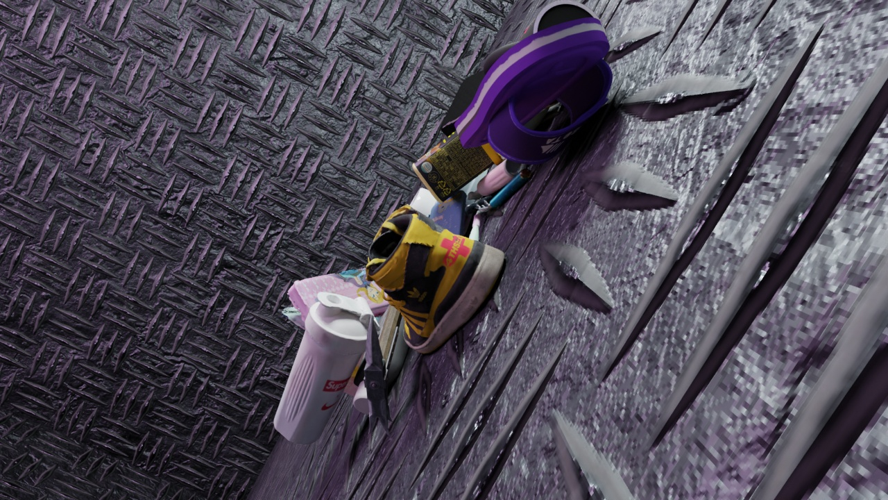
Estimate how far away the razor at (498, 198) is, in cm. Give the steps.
Opposite edges: (468, 213), (531, 174)
Actual size parallel to the image plane ≈ 9.0 cm
Size in pixels = √((531 - 468)² + (213 - 174)²) = 74 px
Focal length ≈ 640 px
Depth = focal length × actual size / size in pixels = 640 × 9.0 / 74 = 77.8 cm
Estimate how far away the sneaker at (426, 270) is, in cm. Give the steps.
Opposite edges: (375, 235), (493, 292)
Actual size parallel to the image plane ≈ 14.4 cm
Size in pixels = √((493 - 375)² + (292 - 235)²) = 131 px
Depth = focal length × actual size / size in pixels = 640 × 14.4 / 131 = 70.4 cm
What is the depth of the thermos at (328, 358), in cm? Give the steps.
Opposite edges: (347, 296), (300, 444)
Actual size parallel to the image plane ≈ 21.7 cm
Size in pixels = √((347 - 300)² + (444 - 296)²) = 155 px
Depth = focal length × actual size / size in pixels = 640 × 21.7 / 155 = 89.6 cm
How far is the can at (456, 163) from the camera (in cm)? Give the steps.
Opposite edges: (424, 186), (487, 143)
Actual size parallel to the image plane ≈ 10.6 cm
Size in pixels = √((487 - 424)² + (186 - 143)²) = 76 px
Depth = focal length × actual size / size in pixels = 640 × 10.6 / 76 = 89.3 cm
